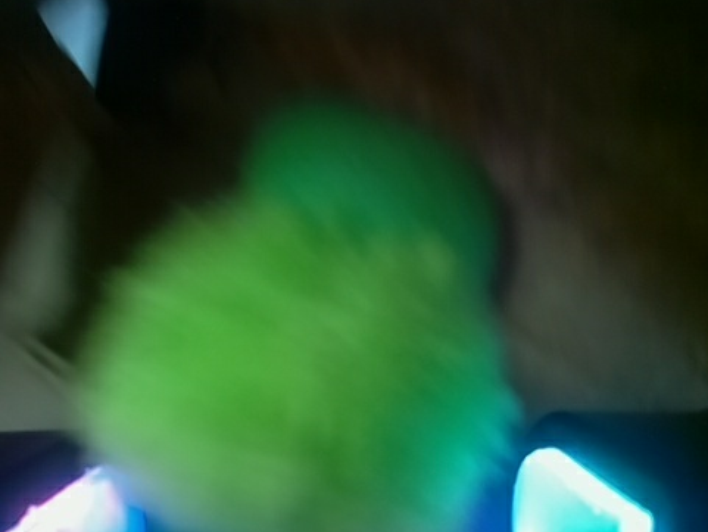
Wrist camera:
Question: How far off is point (222, 305) from point (109, 112) in centimeters? Return JSON.
Answer: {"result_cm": 6.8}

Question: Depth to point (623, 190), please. Measure in centimeters. Return JSON.
Answer: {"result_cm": 7.9}

Question: What's the distance from my viewpoint to point (377, 305) in centimeters? Return JSON.
Answer: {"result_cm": 4.6}

Question: Please tell me the depth of point (560, 335) as seen from the camera. Measure in centimeters. Return JSON.
Answer: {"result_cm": 7.7}

Question: Of point (109, 112) and point (222, 305), which is a longer way from the camera? Return JSON.
Answer: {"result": "point (109, 112)"}

Question: What's the z-distance of point (139, 86) from the camera in centimeters? Return JSON.
Answer: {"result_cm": 9.0}

Question: What's the camera's distance to point (59, 146) in centimeters? Return JSON.
Answer: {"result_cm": 9.2}

Question: Say how far point (139, 86) is from point (377, 305). Measure in centimeters. Return JSON.
Answer: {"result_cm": 7.3}

